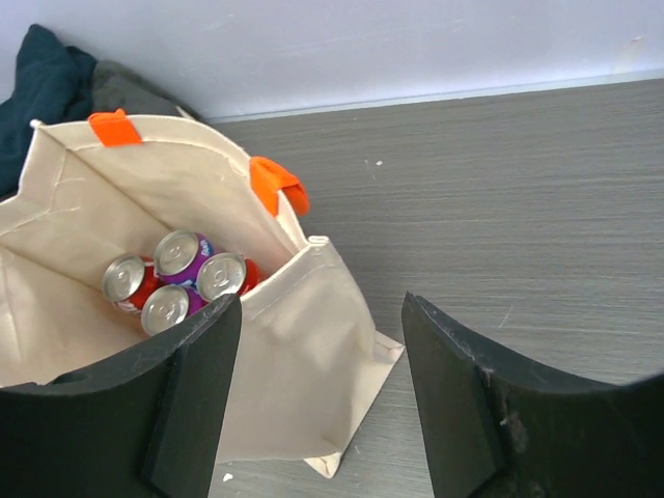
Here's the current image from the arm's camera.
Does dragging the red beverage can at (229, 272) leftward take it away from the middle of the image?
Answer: yes
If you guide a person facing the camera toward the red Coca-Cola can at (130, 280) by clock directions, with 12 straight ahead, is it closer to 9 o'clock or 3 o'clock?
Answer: 3 o'clock
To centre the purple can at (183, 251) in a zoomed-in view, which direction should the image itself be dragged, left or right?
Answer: right
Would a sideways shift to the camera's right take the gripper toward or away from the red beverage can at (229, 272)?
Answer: away from
